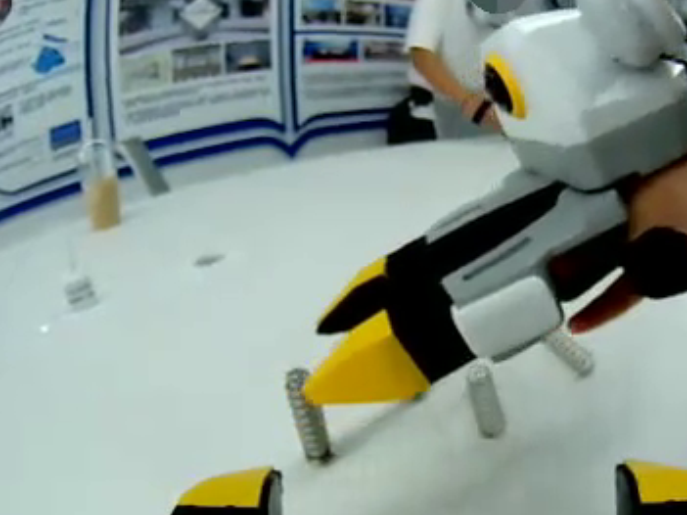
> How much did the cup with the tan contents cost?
The photo doesn't show what it cost.
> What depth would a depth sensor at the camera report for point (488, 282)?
12.4 cm.
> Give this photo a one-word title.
Reaching
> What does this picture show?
A hand-held gripper with yellow tips reaches toward a small coiled metal piece standing on a white table, with printed display panels and a person in the background.
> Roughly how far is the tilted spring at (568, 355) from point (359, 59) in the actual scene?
250.9 cm.
